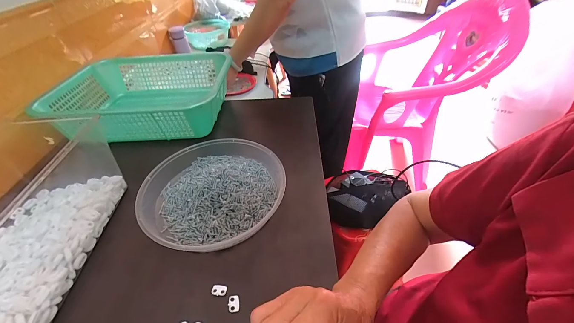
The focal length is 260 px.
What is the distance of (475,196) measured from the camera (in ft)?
0.889

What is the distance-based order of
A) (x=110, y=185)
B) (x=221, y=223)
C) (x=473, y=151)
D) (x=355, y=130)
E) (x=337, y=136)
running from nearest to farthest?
1. (x=221, y=223)
2. (x=110, y=185)
3. (x=337, y=136)
4. (x=355, y=130)
5. (x=473, y=151)

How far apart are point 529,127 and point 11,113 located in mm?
2261

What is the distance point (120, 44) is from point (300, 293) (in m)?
1.639

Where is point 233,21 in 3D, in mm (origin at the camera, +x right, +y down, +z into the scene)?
(-317, -827, 1526)

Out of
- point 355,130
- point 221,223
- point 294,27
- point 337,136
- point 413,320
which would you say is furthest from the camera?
point 355,130

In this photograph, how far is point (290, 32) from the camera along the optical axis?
2.682 ft

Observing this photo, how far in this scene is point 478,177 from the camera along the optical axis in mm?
273

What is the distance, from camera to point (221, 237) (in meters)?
0.382

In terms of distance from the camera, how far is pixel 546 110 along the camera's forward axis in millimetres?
1479

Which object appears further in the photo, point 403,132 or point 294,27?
point 403,132

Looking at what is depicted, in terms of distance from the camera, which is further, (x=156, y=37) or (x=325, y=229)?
(x=156, y=37)

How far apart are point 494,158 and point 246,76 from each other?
3.037 feet

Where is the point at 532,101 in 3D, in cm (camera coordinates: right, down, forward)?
(141.6, -34.8, 148.5)

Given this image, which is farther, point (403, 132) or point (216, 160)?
point (403, 132)

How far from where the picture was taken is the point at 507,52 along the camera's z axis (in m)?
0.907

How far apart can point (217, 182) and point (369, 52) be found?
123.9 cm

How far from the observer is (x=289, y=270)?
13.58 inches

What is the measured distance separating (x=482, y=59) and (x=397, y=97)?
1.445ft

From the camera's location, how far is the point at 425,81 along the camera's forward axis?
134.5 cm

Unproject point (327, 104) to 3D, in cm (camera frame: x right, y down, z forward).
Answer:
(14.7, -20.6, 92.7)

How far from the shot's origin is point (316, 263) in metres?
0.351

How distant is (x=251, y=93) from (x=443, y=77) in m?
0.907
